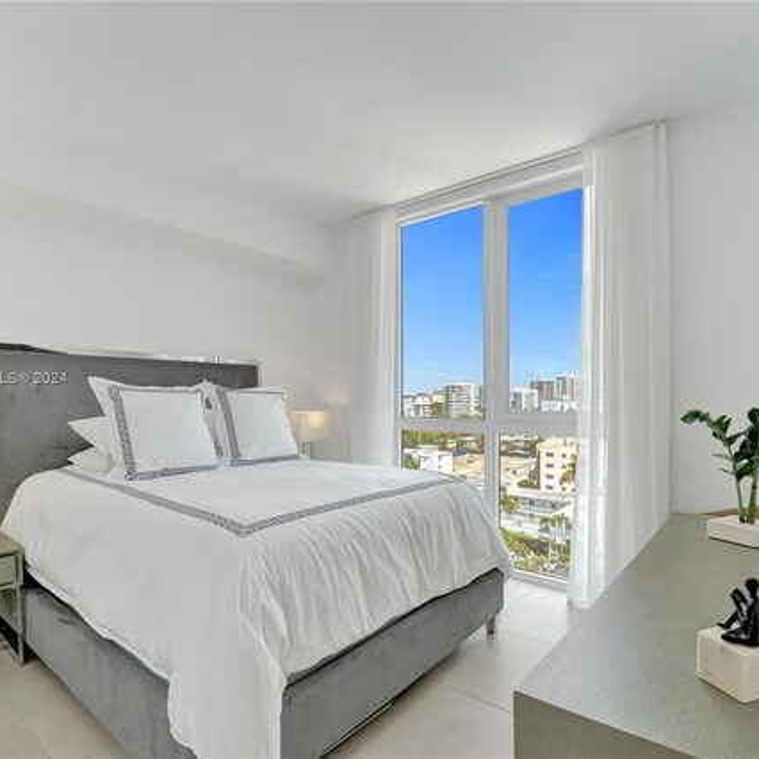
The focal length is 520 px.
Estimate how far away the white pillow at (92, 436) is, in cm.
286.1
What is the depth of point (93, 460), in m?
2.781
